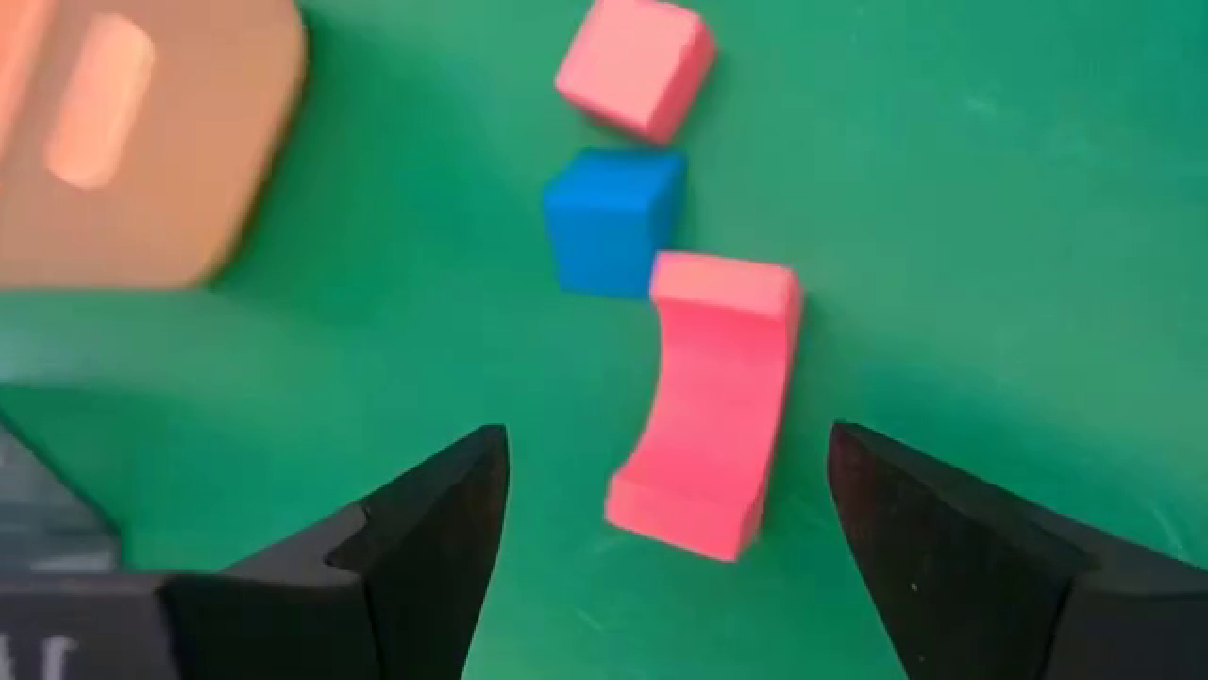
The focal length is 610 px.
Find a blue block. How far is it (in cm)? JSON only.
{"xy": [614, 197], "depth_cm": 15.6}
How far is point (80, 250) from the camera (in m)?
0.17
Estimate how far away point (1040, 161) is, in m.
0.13
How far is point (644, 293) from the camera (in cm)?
16.7
